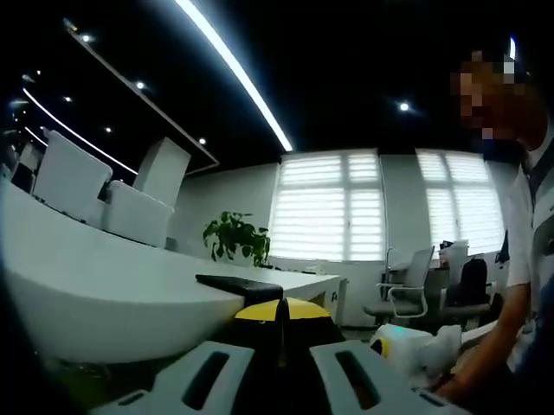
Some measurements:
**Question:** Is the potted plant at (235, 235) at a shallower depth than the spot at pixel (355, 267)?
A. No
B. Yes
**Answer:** B. Yes

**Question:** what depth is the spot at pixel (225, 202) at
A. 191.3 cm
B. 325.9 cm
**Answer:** B. 325.9 cm

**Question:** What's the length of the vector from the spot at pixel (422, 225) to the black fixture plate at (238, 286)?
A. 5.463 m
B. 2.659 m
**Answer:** B. 2.659 m

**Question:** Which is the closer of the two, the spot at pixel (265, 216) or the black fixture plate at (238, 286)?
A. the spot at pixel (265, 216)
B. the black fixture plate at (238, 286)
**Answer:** B. the black fixture plate at (238, 286)

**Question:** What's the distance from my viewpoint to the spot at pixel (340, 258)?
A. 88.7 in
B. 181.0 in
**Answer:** A. 88.7 in

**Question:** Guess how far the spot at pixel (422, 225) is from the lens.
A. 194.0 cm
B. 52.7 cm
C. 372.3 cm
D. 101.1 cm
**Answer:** A. 194.0 cm

